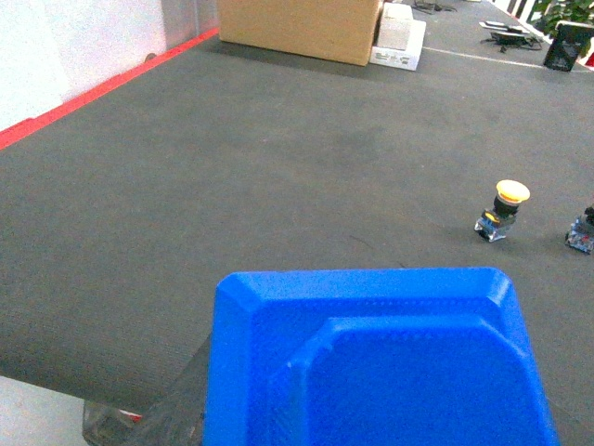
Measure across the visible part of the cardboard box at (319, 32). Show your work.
Actual size ≈ 46.0 cm
Opposite edges: (219, 32), (374, 32)
Apparent size = 374 - 219 = 155 px
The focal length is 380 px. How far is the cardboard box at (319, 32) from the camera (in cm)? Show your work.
Distance = focal length * actual size / apparent size = 380 * 46.0 / 155 = 112.8 cm
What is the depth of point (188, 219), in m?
0.49
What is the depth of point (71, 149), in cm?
60.4
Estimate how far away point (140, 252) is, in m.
0.44
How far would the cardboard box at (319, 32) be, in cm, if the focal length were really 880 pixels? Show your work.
Distance = focal length * actual size / apparent size = 880 * 46.0 / 155 = 261.2 cm
